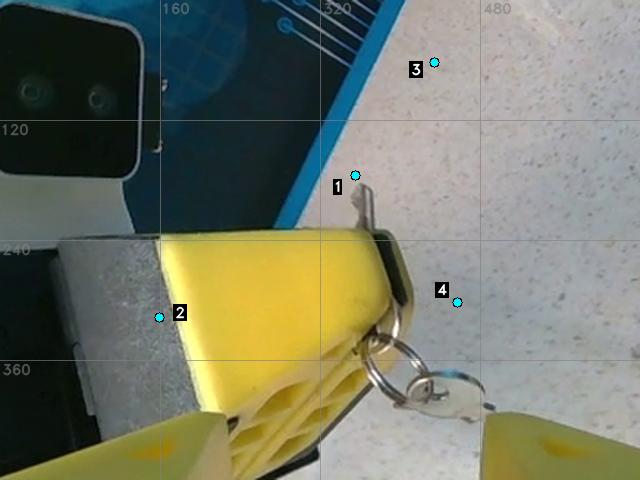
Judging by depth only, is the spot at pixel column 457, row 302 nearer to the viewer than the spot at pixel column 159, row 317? No
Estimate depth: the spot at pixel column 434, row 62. 66.2 centimeters
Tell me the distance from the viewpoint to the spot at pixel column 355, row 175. 69.8 centimeters
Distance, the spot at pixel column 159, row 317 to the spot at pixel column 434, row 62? 58.3 centimeters
